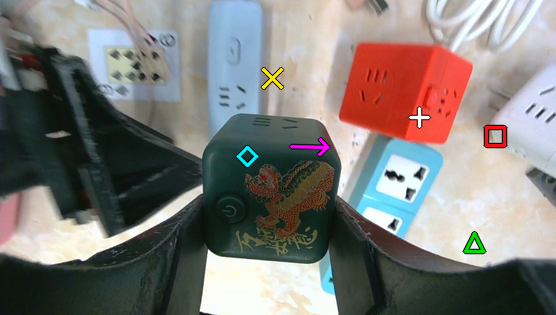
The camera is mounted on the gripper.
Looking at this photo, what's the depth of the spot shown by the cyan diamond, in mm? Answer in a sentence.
The spot shown by the cyan diamond appears at a camera distance of 109 millimetres.

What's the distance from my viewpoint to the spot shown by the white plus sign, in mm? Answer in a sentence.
Seen from the camera, the spot shown by the white plus sign lies at a depth of 176 millimetres.

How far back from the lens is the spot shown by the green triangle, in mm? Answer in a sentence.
From where the picture was taken, the spot shown by the green triangle is about 272 millimetres away.

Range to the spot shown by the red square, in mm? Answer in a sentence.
The depth of the spot shown by the red square is 222 millimetres.

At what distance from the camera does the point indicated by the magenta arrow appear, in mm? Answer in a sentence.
The distance between the lens and the point indicated by the magenta arrow is 111 millimetres.

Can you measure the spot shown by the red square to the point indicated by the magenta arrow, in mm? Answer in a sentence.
The direct distance between the spot shown by the red square and the point indicated by the magenta arrow works out to 190 millimetres.

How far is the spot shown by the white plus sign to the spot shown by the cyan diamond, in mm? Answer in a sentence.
The direct distance between the spot shown by the white plus sign and the spot shown by the cyan diamond works out to 123 millimetres.

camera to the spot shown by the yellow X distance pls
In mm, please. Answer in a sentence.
Measured from the camera, the spot shown by the yellow X is 255 millimetres away.

